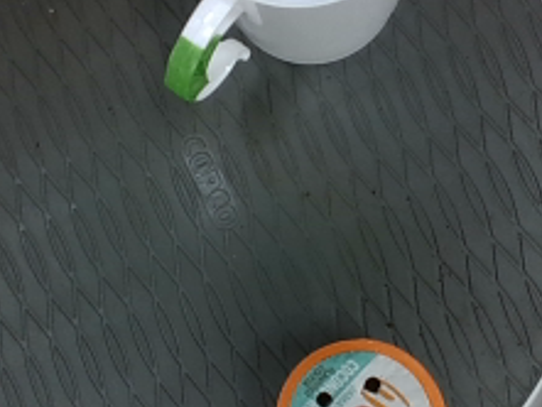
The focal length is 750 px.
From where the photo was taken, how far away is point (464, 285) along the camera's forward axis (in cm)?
26.4

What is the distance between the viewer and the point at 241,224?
0.271 metres

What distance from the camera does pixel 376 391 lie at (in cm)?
22.2

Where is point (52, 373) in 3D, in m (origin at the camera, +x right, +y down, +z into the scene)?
(-0.078, 0.061, 0.272)

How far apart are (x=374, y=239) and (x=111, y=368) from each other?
0.346 feet

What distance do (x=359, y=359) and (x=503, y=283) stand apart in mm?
71

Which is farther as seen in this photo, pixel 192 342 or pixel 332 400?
pixel 192 342

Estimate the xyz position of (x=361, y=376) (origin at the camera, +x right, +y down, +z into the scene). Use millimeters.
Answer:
(27, 52, 223)

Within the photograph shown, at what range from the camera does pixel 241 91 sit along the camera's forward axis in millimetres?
274

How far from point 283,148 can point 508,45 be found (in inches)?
3.47

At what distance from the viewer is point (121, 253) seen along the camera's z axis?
0.898 ft

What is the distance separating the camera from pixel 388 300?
0.870 ft

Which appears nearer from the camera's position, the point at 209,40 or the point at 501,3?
the point at 209,40

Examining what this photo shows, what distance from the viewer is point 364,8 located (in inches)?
8.29

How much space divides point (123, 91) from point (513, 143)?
0.142m

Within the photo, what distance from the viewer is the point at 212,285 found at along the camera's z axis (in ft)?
0.888

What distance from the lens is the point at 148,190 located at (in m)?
0.275

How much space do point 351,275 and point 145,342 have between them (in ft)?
0.256

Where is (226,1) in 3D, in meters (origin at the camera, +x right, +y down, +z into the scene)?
(-0.012, -0.053, 0.200)

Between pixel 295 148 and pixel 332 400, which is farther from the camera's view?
pixel 295 148
